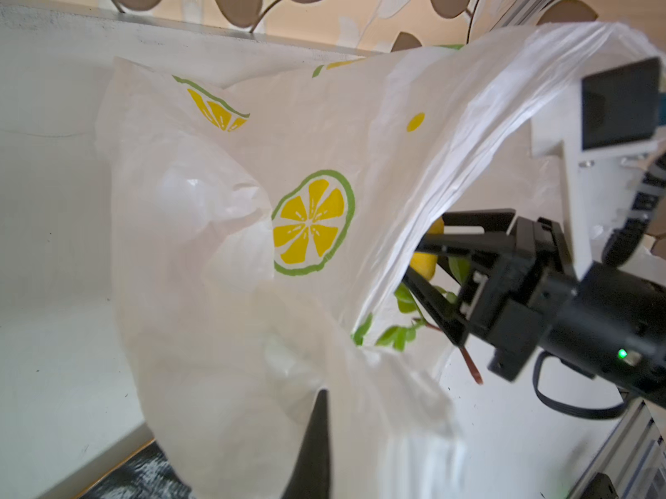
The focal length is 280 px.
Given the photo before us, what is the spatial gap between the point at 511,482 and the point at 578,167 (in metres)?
0.394

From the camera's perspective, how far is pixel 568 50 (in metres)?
0.124

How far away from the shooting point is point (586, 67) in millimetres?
123

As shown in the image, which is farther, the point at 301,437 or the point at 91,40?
the point at 91,40

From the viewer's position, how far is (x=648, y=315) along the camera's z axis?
132 millimetres

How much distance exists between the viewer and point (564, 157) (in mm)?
130

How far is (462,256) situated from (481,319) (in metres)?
0.034

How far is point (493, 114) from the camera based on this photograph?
133mm

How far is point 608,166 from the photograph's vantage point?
13.3 centimetres

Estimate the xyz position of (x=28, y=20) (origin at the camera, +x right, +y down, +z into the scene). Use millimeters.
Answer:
(-311, -219, 290)

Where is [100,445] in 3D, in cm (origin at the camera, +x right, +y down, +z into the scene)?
(-17.7, 14.0, 21.4)

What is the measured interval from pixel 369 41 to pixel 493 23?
0.288m

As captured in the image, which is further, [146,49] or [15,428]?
[146,49]

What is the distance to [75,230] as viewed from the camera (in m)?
0.249

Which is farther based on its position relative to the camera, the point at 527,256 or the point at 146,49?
the point at 146,49

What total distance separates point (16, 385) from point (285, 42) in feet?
1.596

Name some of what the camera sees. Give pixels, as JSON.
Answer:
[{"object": "white lemon-print plastic bag", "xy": [241, 216]}, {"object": "green sprig", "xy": [400, 335]}]

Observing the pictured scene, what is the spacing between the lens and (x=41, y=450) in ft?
0.663
